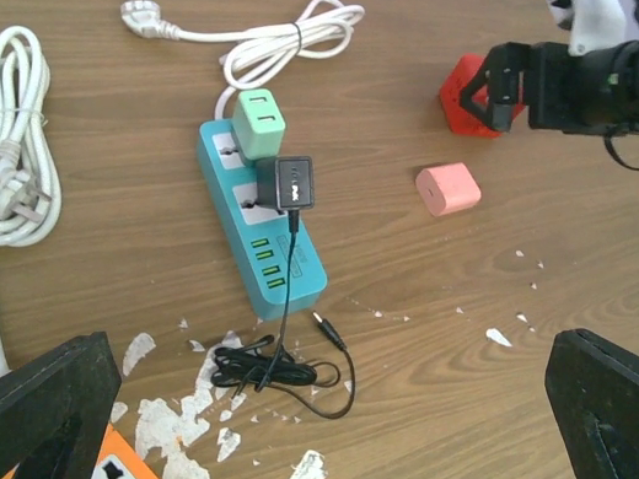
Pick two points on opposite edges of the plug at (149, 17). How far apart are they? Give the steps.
Physical size ≈ 3.1 cm
Edge pixels: (132, 31), (159, 10)
Size in the image = √((159 - 132)² + (31 - 10)²) = 34 px
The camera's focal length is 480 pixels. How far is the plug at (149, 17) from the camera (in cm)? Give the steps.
Depth = focal length · physical size / size in the image = 480 · 3.1 / 34 = 43.8 cm
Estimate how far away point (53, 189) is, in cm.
33.6
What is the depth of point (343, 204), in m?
0.416
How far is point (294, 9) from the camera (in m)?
0.543
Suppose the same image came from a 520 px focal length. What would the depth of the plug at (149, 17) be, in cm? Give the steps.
Depth = focal length · physical size / size in the image = 520 · 3.1 / 34 = 47.4 cm
